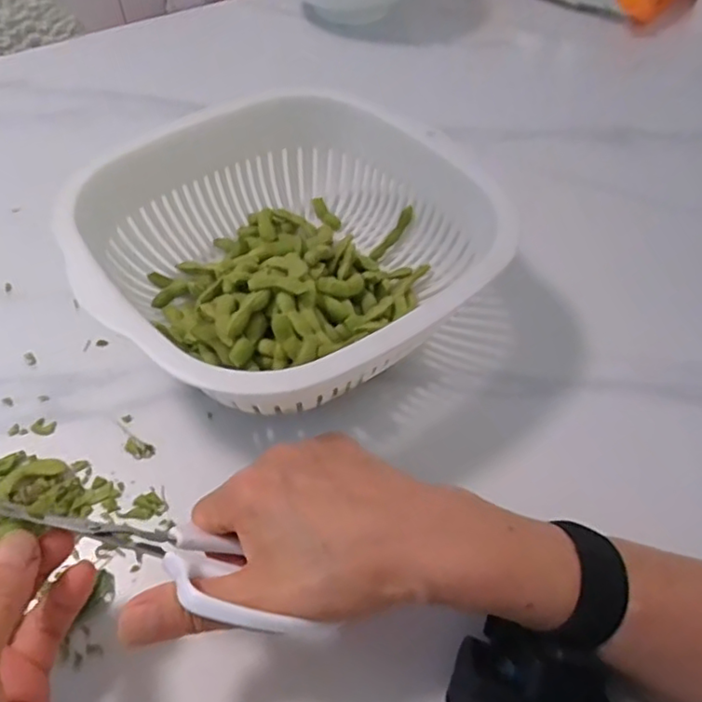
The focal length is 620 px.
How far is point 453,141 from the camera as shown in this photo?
26.79 inches

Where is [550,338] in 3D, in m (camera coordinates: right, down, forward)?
(0.137, -0.009, 0.424)

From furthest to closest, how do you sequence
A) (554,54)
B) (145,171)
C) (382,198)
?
(554,54) → (382,198) → (145,171)

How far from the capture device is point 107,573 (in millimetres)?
320

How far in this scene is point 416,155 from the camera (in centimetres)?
43.5

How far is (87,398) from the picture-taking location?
388 millimetres

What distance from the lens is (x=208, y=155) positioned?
0.451 m

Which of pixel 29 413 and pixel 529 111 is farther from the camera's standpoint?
pixel 529 111

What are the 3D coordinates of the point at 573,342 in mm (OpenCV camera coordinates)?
(153, -6, 426)

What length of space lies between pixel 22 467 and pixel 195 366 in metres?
0.137

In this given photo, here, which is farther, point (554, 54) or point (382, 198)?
point (554, 54)

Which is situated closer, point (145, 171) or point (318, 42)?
point (145, 171)

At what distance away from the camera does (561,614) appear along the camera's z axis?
0.814ft

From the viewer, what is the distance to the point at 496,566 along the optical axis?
0.804 ft

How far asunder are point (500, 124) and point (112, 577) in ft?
1.860

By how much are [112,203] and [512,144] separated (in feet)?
1.373

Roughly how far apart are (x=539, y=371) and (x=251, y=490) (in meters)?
0.226

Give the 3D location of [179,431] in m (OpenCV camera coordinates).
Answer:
(-0.104, 0.049, 0.374)

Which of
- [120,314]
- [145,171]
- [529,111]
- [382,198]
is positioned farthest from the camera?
[529,111]

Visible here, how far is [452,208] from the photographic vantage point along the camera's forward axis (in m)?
0.424

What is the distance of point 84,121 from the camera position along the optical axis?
23.28 inches

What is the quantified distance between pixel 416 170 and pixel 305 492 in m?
0.265

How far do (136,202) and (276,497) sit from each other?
10.23 inches
